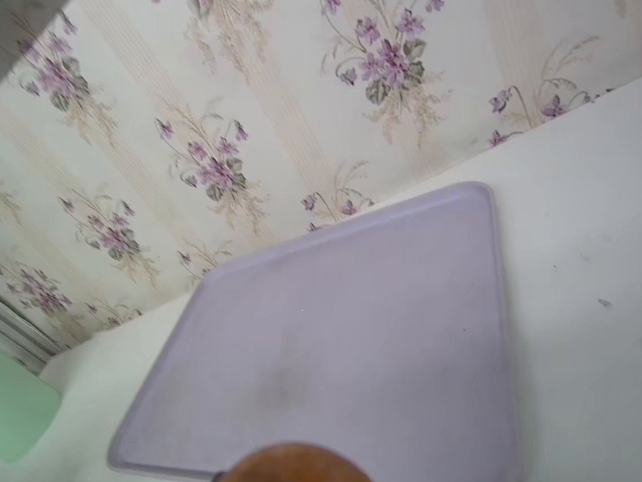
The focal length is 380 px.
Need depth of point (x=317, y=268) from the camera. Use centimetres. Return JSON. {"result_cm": 41.6}
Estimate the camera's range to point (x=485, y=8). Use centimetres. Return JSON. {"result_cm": 39.2}
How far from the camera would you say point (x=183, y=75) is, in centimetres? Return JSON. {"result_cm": 43.5}
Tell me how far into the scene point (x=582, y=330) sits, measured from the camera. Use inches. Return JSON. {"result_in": 9.3}
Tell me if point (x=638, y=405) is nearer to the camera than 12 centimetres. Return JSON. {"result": false}
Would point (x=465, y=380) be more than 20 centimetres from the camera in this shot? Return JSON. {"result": true}
